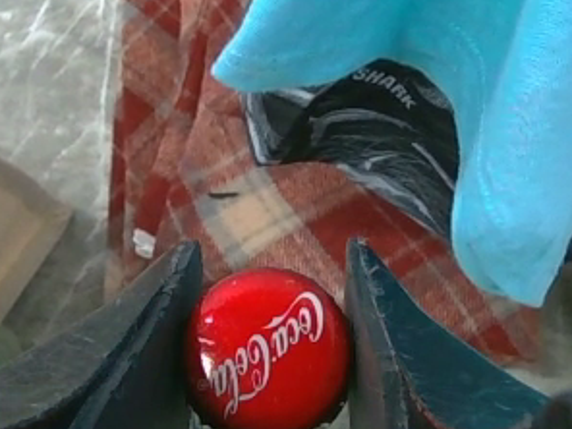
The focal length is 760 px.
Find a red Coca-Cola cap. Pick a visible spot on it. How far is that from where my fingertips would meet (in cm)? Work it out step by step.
Where the fingertips would meet: at (271, 262), depth ≈ 14.9 cm
Red Coca-Cola cap: at (269, 350), depth ≈ 9.2 cm
Forward = object depth − fingertip depth = 9.2 − 14.9 = -5.7 cm
Right of the fingertips ≈ 0.2 cm
Down from the fingertips ≈ 0.4 cm
Distance = √(forward² + right² + down²) = √((-5.7)² + 0.2² + 0.4²) = 5.7 cm
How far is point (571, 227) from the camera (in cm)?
21.0
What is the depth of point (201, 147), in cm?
39.7
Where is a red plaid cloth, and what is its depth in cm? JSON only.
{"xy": [188, 180], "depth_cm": 38.6}
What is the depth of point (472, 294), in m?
0.364
